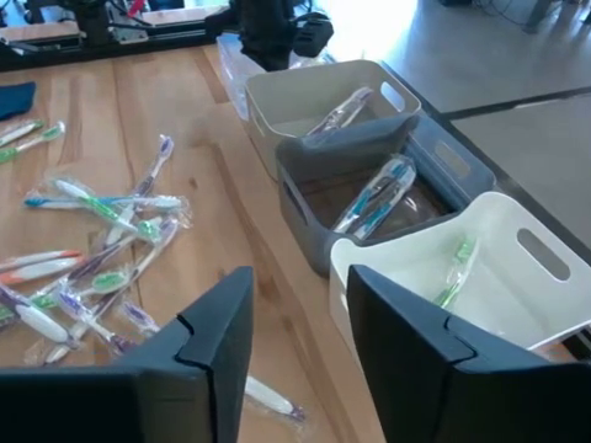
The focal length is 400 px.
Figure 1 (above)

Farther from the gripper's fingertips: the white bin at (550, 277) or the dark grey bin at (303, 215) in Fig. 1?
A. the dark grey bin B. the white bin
B
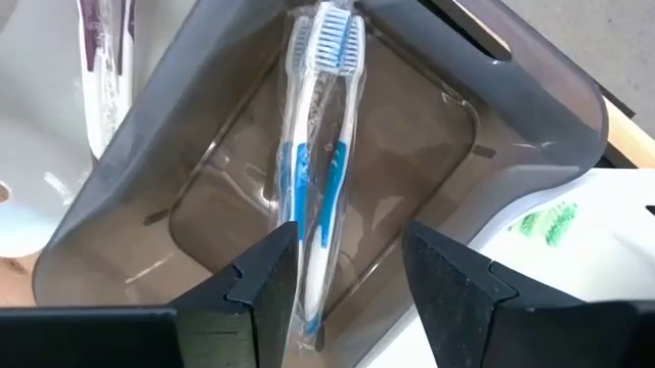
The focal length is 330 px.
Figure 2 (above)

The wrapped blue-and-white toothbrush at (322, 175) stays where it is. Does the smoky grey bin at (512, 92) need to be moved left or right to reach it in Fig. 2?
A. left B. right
A
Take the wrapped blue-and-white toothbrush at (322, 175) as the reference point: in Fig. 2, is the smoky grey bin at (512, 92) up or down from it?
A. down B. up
B
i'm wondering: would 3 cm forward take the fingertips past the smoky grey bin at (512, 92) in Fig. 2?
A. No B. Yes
A
